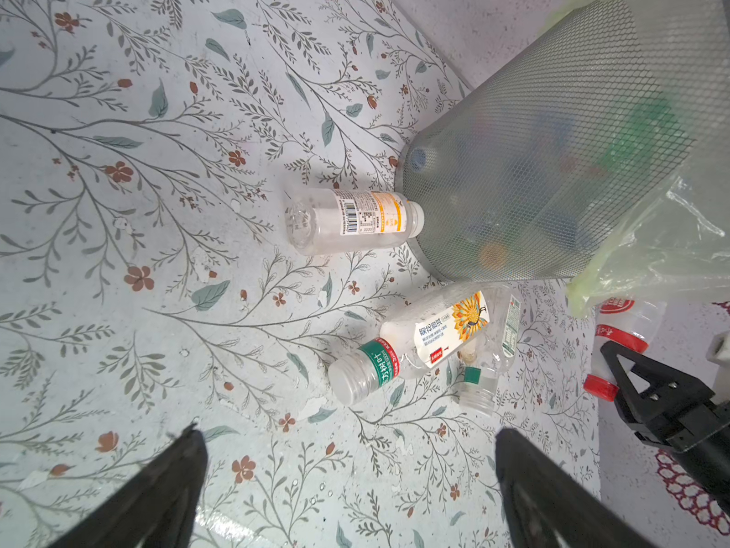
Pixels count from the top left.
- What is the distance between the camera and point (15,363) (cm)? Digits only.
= 17.9
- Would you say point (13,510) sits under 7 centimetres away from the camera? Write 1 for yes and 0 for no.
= 0
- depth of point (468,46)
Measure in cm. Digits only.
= 53.0
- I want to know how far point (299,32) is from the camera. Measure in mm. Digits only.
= 339
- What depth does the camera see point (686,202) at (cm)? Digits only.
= 19.1
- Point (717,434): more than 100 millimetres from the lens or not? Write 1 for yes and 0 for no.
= 1
